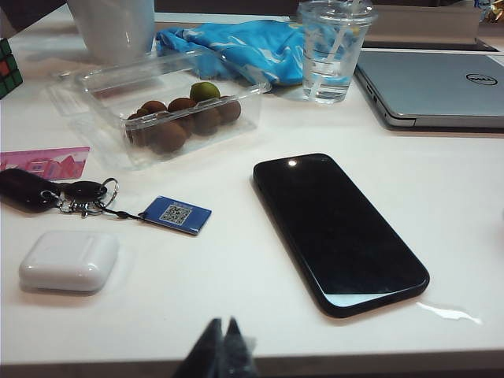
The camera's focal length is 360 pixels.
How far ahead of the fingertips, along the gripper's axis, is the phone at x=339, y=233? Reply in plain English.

15.9cm in the pointing direction.

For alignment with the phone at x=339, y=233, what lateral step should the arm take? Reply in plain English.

My estimate is 7.0cm to the right.

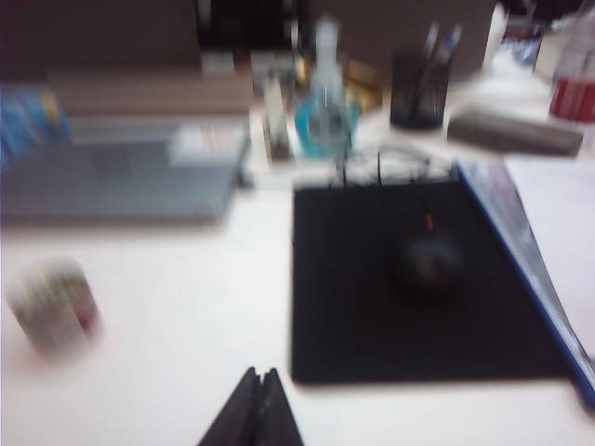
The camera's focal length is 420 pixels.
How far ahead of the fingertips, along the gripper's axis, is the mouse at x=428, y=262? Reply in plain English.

21.5cm in the pointing direction.

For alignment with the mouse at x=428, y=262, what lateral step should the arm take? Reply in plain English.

My estimate is 10.6cm to the right.

